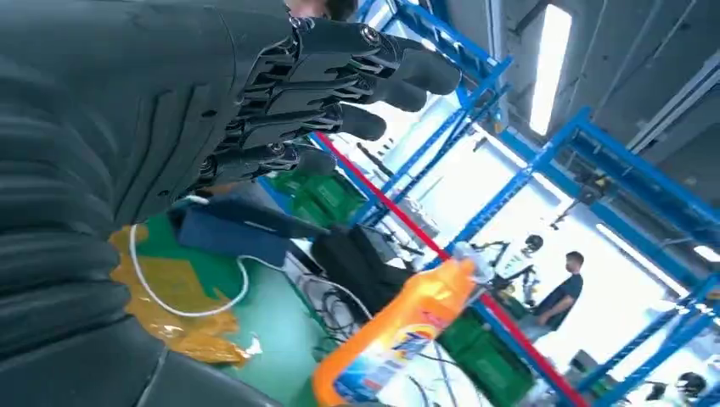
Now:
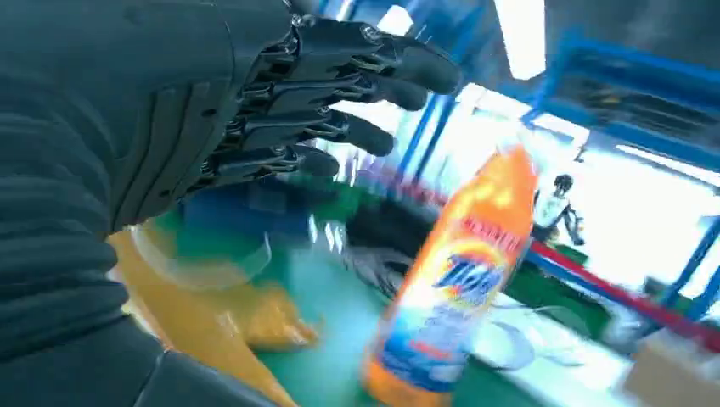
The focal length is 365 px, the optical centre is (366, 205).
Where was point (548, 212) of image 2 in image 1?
[512, 264]
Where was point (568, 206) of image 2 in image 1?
[531, 266]
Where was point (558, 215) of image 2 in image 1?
[519, 271]
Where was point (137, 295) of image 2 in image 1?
hidden
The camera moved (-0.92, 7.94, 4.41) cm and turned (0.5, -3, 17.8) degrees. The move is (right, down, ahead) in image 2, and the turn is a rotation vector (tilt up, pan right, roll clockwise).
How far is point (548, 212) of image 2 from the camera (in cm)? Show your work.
In image 1: (512, 264)
Lens distortion: small
With the camera's turn undone = (512, 264) rotated by (-0.5, 3, -17.8) degrees = (546, 217)
Disparity in y = 217 - 212 = 5 px, too small to triangulate
Depth ~ 422.3 cm
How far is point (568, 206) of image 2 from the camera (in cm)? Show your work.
In image 1: (531, 266)
Lens distortion: small
With the camera's turn undone = (531, 266) rotated by (-0.5, 3, -17.8) degrees = (566, 213)
Disparity in y = 213 - 206 = 7 px, too small to triangulate
Depth ~ 419.3 cm
